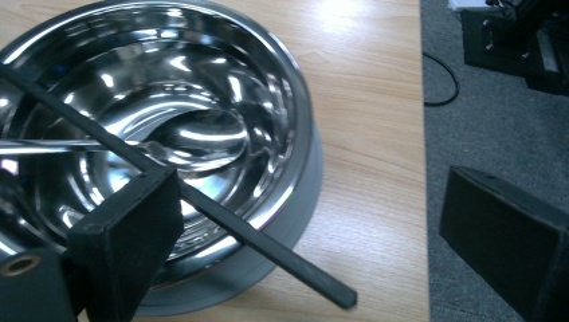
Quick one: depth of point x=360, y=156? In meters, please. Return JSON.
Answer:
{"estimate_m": 0.174}
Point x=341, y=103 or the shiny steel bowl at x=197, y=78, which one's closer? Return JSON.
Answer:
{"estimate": "shiny steel bowl at x=197, y=78"}
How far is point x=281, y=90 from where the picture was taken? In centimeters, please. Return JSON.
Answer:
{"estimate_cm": 13.3}
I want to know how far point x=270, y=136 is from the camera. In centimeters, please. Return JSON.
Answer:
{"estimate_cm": 14.1}
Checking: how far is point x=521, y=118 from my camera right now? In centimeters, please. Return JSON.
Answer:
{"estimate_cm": 101.0}
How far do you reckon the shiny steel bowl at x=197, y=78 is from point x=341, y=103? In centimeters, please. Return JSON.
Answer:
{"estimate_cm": 9.0}
